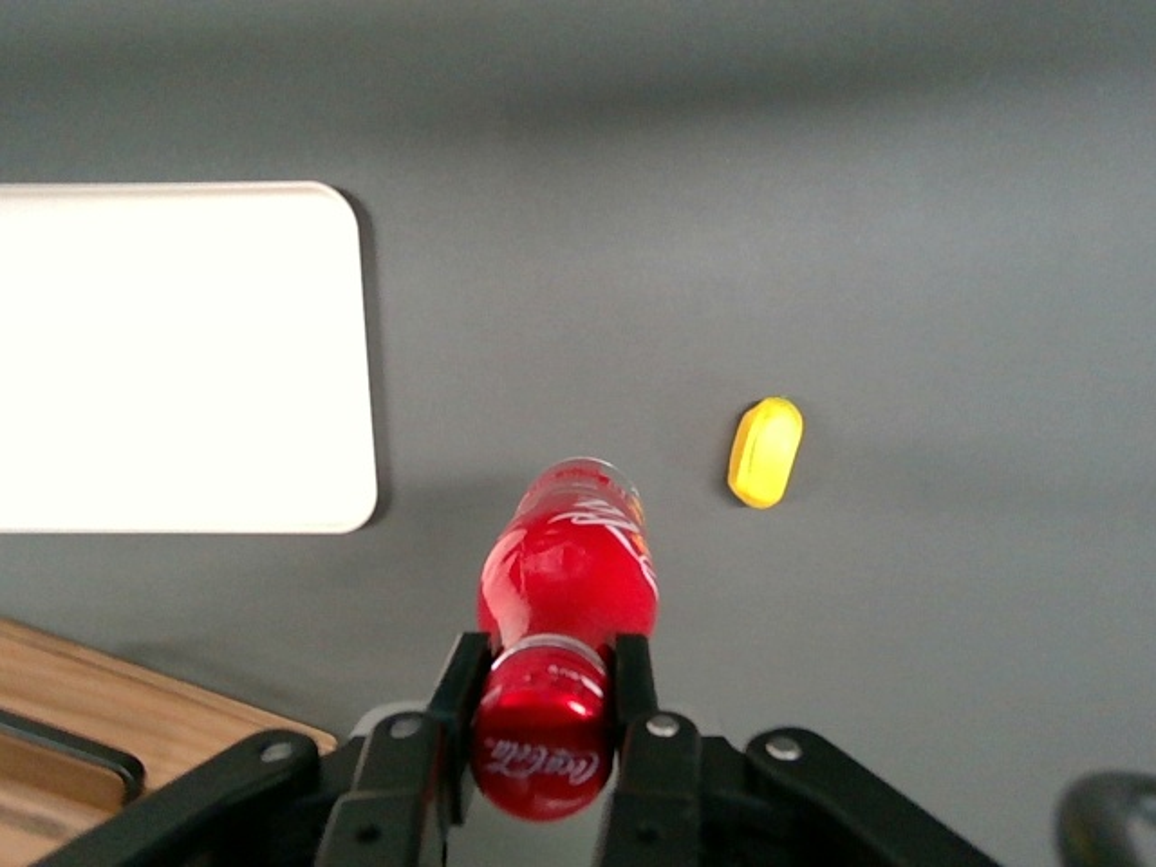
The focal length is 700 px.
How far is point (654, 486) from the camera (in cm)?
55.0
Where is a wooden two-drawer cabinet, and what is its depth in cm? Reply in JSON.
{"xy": [93, 714], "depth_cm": 52.8}
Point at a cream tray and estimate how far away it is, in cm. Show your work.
Location: (172, 353)
Edge pixels: (193, 185), (193, 533)
Size in pixels = 533 - 185 = 348 px
Physical size ≈ 27.1 cm
Depth = focal length · physical size / size in pixels = 700 · 27.1 / 348 = 54.5 cm
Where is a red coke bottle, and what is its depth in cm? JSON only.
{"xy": [562, 566], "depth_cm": 17.4}
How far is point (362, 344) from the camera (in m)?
0.527
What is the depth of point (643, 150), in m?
0.498
